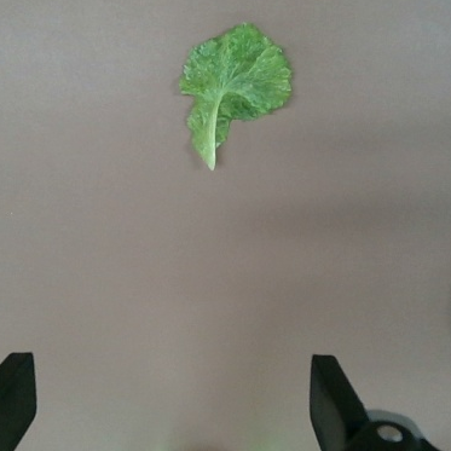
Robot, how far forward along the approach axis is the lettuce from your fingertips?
40.8 cm
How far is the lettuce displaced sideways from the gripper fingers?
right: 5.1 cm
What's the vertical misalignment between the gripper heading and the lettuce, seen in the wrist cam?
up: 18.3 cm
